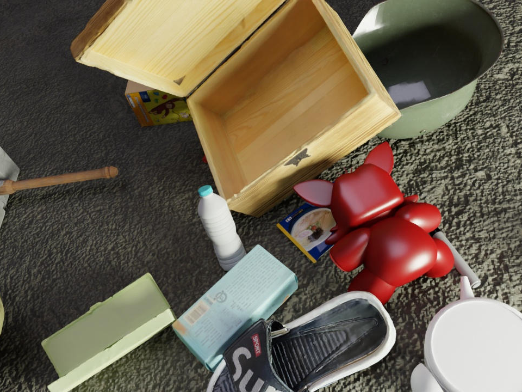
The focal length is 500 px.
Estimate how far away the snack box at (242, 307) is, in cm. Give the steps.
Edges: (190, 351), (282, 263)
Physical size ≈ 17.9 cm
Size in pixels = √((282 - 190)² + (351 - 263)²) = 127 px
Depth = focal length · physical size / size in pixels = 500 · 17.9 / 127 = 70.5 cm
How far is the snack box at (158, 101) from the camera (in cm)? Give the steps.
Edges: (126, 98), (191, 119)
Physical size ≈ 13.3 cm
Size in pixels = √((191 - 126)² + (119 - 98)²) = 68 px
Depth = focal length · physical size / size in pixels = 500 · 13.3 / 68 = 97.8 cm
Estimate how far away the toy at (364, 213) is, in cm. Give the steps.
Edges: (374, 147), (443, 275)
Physical size ≈ 19.9 cm
Size in pixels = √((443 - 374)² + (275 - 147)²) = 145 px
Depth = focal length · physical size / size in pixels = 500 · 19.9 / 145 = 68.6 cm
